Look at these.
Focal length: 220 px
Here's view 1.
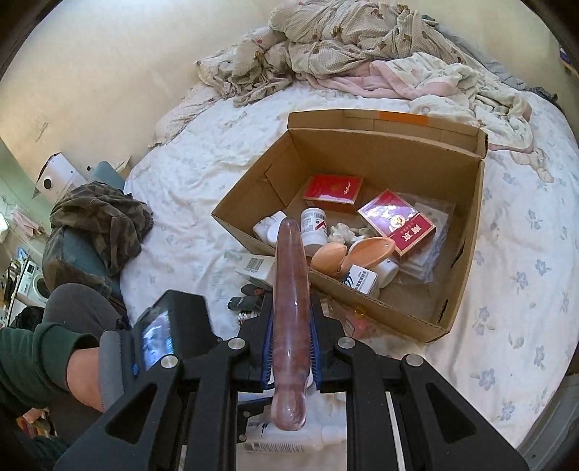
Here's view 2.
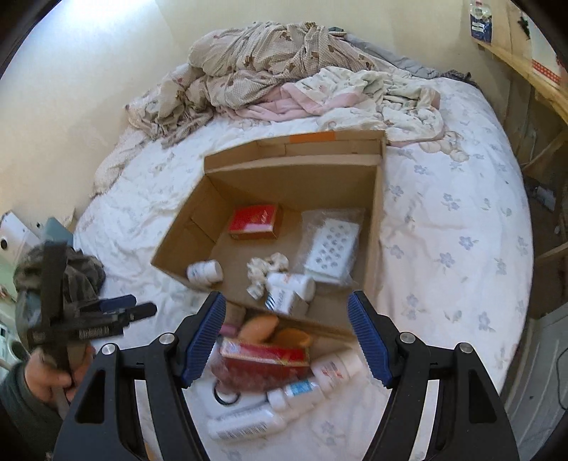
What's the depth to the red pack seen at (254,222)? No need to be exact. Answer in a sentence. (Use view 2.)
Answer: The distance from the camera to the red pack seen at (254,222) is 0.35 m.
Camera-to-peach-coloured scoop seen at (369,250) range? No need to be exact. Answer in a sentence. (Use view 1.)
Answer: Relative to the camera, the peach-coloured scoop seen at (369,250) sits at a depth of 0.20 m.
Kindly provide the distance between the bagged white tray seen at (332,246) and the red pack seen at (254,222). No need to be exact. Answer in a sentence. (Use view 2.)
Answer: The Euclidean distance from the bagged white tray seen at (332,246) to the red pack seen at (254,222) measures 0.14 m.
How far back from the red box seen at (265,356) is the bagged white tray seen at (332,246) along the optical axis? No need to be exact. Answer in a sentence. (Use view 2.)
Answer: From the viewpoint, the bagged white tray seen at (332,246) is farther than the red box seen at (265,356) by approximately 0.09 m.
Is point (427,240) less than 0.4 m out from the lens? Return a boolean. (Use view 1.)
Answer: true
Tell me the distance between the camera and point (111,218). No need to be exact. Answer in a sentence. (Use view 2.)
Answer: The distance between the lens and point (111,218) is 0.68 m.
